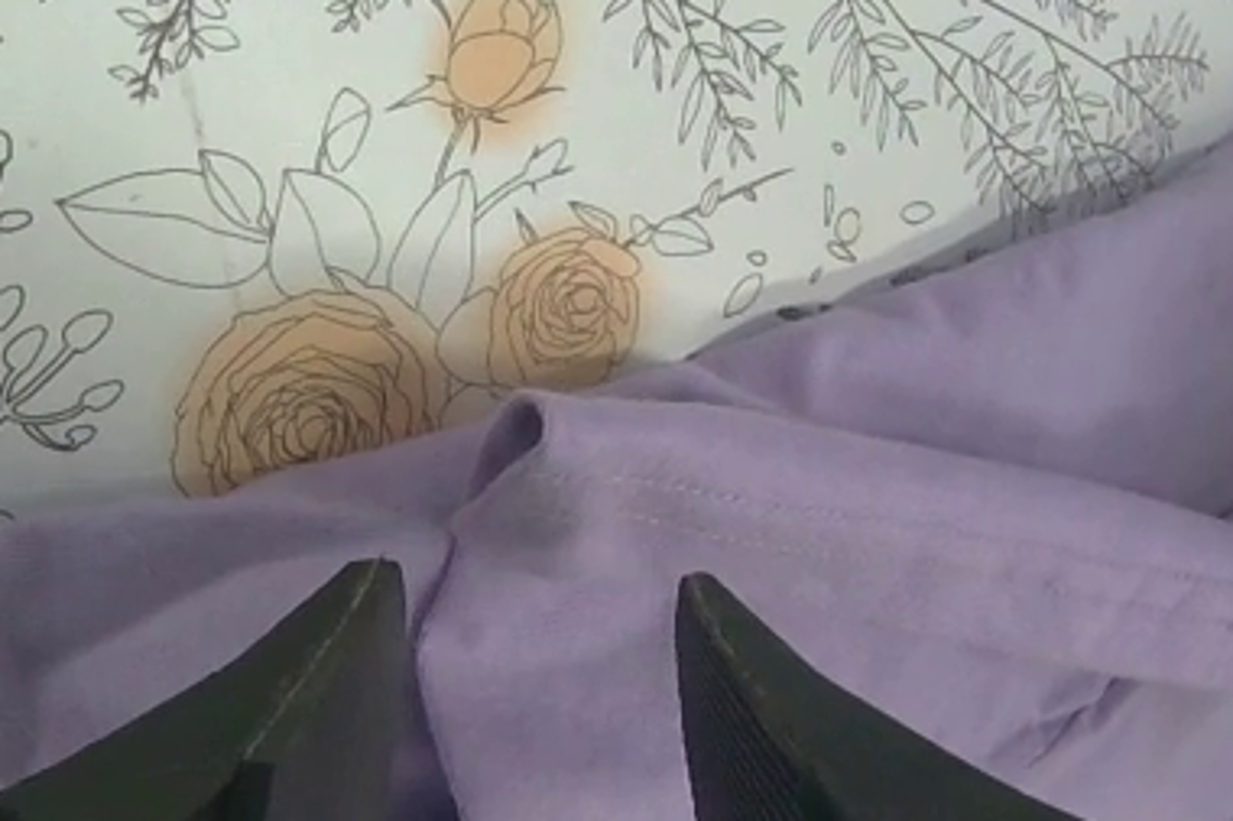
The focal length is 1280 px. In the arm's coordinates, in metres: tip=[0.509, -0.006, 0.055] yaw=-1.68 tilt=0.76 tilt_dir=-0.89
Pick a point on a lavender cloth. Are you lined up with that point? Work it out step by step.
Lavender cloth: at (988, 511)
Spot straight below the gripper: (416, 515)
Error right in the picture ~ 0.088 m
Error up in the picture ~ -0.011 m
Picture right, in the arm's axes = (cos(yaw), sin(yaw)) = (cos(-1.68), sin(-1.68)) = (-0.109, -0.994)
Picture up, in the arm's axes = (-sin(yaw), cos(yaw)) = (0.994, -0.109)
Move = error right * picture right + error up * picture up = 0.088 * (-0.109, -0.994) + (-0.011) * (0.994, -0.109) = (-0.021, -0.086) m
New position = tip + move = (0.509, -0.006) + (-0.021, -0.086) = (0.488, -0.092) m
Length of the move = sqrt((-0.021)**2 + (-0.086)**2) = 0.089 m
Lined up (within 0.02 m)? 0.089 >= 0.02, so no
